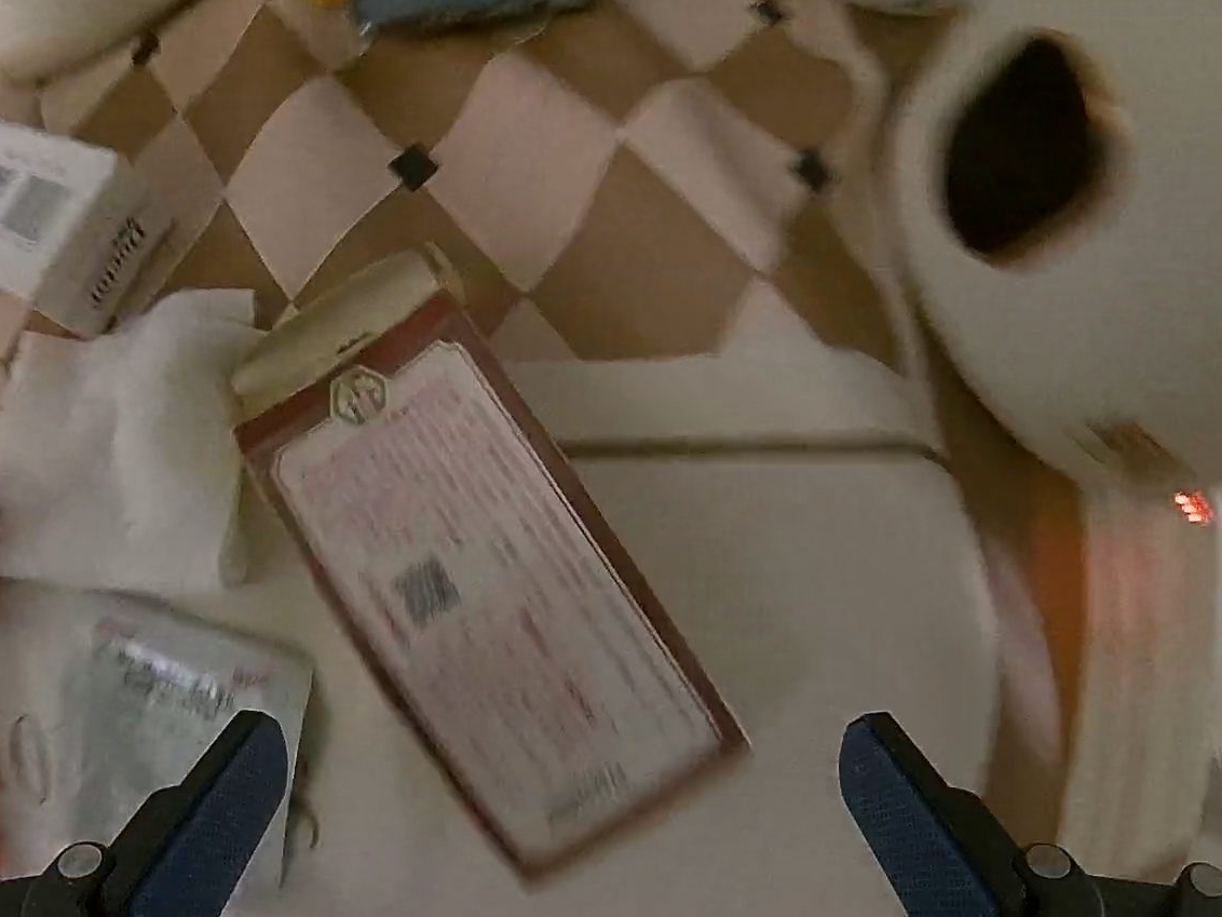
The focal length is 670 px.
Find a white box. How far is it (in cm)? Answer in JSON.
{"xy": [54, 219], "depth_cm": 12.9}
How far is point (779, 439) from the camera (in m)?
0.145
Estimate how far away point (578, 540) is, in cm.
13.3
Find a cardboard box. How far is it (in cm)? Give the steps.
Pixel: (449, 531)
Opposite edges: (355, 641), (584, 490)
Apparent size = √((584 - 355)² + (641 - 490)²) = 274 px
True size ≈ 5.5 cm
Distance from the camera = focal length × true size / apparent size = 670 × 5.5 / 274 = 13.4 cm
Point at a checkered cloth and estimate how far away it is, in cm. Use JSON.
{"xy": [623, 176], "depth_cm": 15.6}
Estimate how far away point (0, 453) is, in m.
0.146
